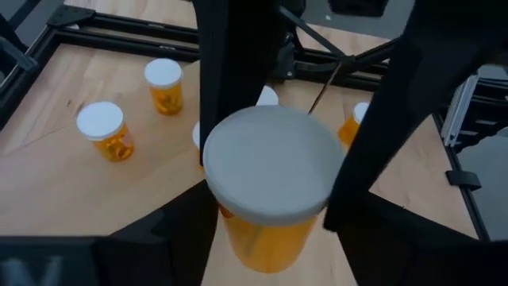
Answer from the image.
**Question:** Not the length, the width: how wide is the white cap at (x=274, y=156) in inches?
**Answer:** 1.7 inches or so.

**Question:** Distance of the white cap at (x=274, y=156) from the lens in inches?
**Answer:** That's 3.2 inches.

